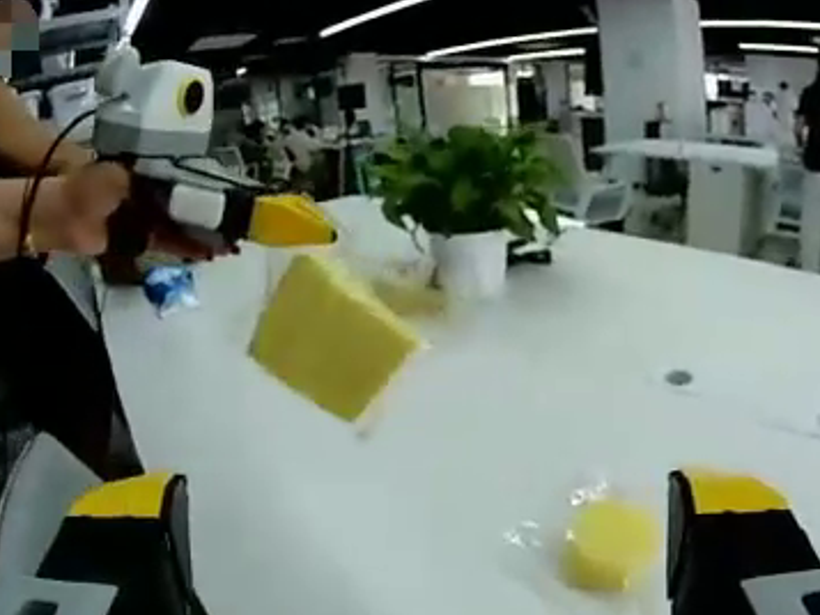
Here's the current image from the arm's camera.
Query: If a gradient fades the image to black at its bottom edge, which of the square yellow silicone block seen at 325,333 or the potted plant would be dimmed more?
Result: the square yellow silicone block
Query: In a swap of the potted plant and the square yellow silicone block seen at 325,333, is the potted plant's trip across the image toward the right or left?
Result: left
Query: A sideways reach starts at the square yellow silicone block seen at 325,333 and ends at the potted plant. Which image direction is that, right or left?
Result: right
